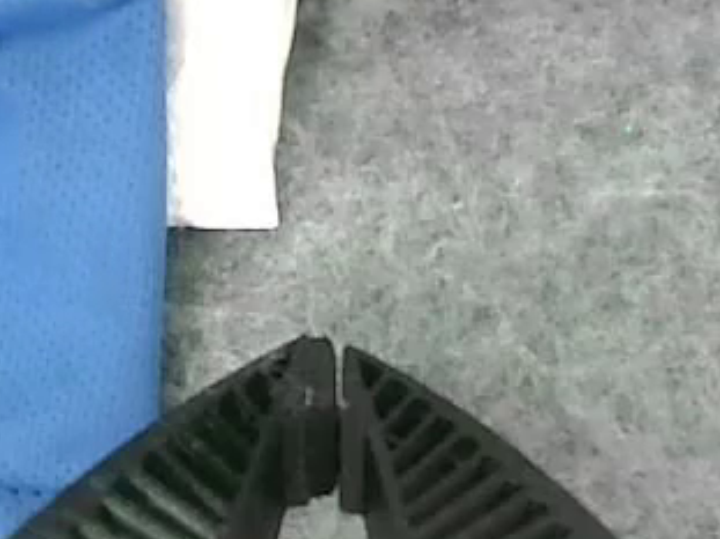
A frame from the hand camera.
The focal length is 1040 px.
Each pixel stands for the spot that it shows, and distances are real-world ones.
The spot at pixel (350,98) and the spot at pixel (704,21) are 49 mm apart.
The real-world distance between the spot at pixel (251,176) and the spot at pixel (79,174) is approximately 23 mm.
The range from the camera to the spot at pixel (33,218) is 128 mm.
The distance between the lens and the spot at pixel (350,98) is 139 mm.
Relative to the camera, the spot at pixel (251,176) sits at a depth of 140 mm.
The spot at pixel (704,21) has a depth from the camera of 137 mm.
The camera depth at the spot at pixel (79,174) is 128 mm.
